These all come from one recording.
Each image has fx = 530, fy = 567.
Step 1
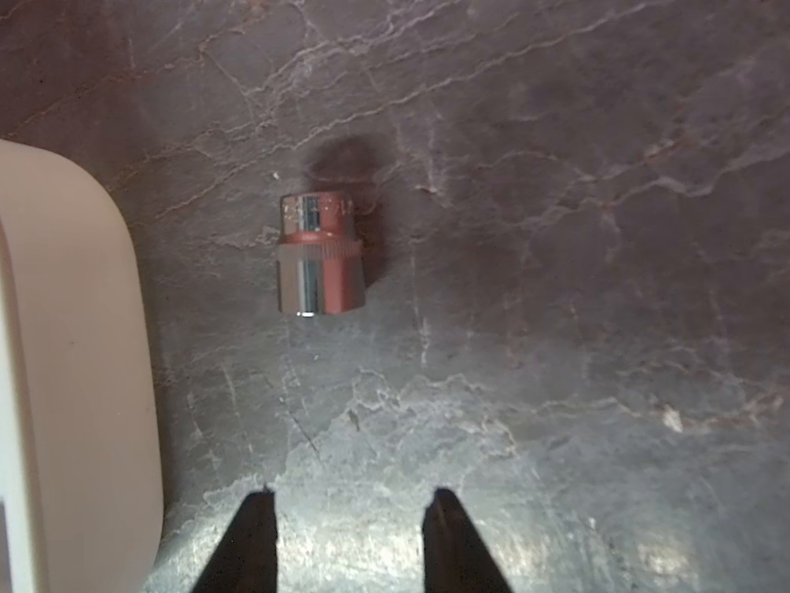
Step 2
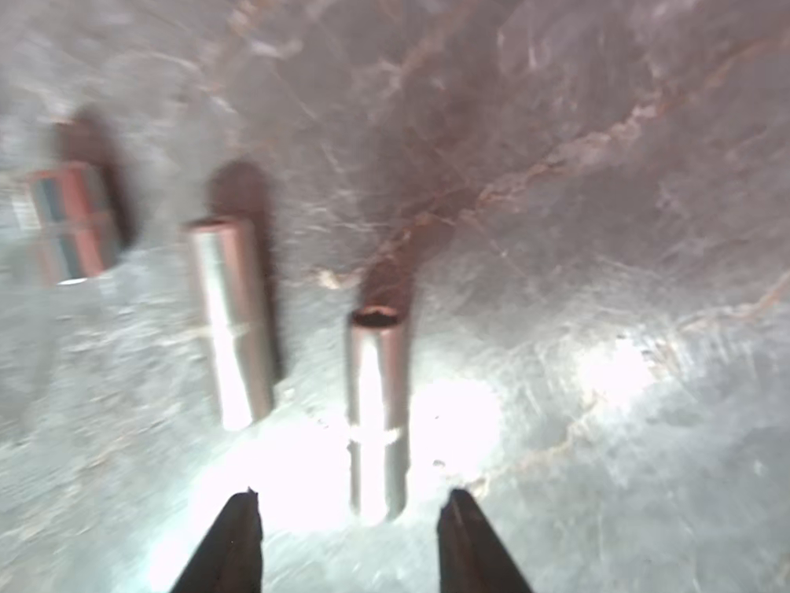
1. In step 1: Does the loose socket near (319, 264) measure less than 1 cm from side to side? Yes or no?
No.
